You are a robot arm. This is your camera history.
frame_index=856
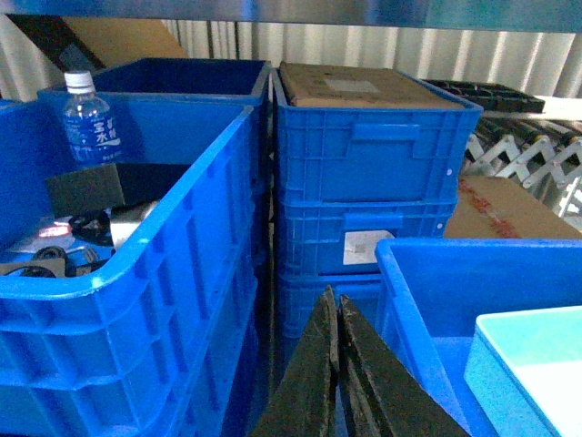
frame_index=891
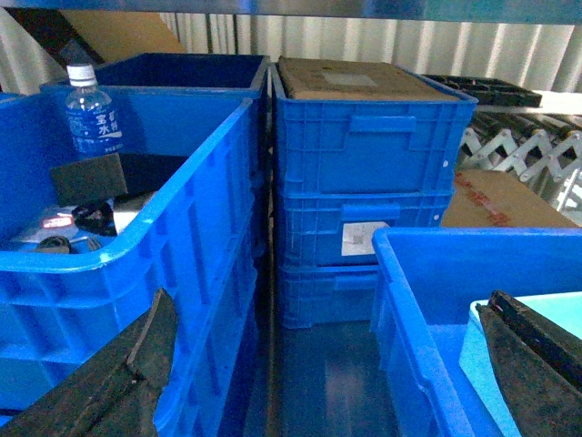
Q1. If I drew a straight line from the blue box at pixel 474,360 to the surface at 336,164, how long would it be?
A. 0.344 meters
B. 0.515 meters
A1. A. 0.344 meters

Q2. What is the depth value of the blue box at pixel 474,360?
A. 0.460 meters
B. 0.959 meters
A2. A. 0.460 meters

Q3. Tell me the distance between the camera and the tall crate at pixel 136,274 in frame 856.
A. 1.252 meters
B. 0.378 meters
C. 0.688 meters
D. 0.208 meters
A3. D. 0.208 meters

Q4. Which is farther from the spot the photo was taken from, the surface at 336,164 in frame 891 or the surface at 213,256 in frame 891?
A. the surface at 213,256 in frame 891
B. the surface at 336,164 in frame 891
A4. B. the surface at 336,164 in frame 891

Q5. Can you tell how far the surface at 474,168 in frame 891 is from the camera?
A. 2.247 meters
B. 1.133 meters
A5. B. 1.133 meters

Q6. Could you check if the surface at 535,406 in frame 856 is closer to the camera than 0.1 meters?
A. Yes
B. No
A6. B. No

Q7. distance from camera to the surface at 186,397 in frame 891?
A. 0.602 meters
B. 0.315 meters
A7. B. 0.315 meters

